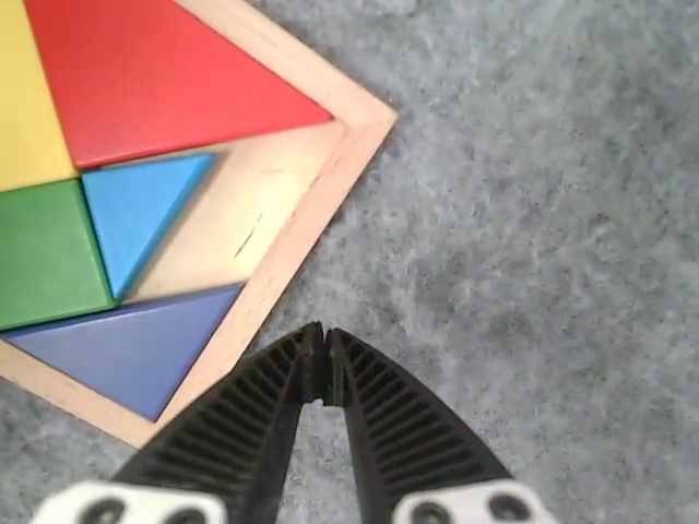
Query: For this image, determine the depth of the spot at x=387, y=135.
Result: Looks like 5.5 inches.
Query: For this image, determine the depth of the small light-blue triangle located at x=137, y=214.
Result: Looks like 5.3 inches.
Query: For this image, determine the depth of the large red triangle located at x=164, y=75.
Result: Looks like 4.9 inches.
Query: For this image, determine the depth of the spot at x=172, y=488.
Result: Looks like 3.0 inches.
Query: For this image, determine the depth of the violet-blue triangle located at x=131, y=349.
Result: Looks like 5.5 inches.
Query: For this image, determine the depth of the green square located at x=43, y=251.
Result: Looks like 5.2 inches.
